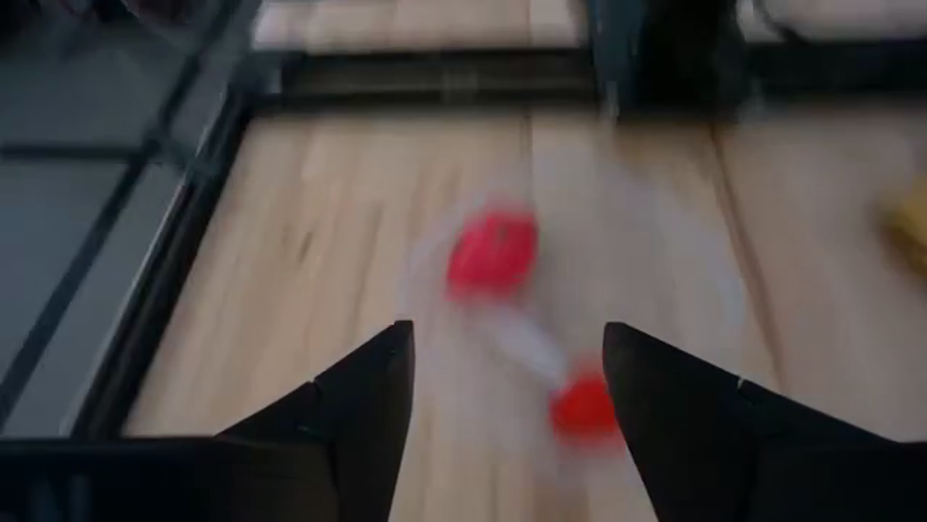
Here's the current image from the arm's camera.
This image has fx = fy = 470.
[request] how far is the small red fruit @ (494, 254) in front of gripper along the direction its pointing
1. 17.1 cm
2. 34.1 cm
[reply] 1. 17.1 cm
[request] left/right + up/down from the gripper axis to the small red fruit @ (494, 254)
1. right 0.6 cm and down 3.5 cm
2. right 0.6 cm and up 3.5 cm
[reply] 1. right 0.6 cm and down 3.5 cm
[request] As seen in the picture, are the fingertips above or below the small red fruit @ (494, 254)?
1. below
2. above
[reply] 1. below
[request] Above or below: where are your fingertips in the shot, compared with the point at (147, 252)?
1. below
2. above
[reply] 1. below
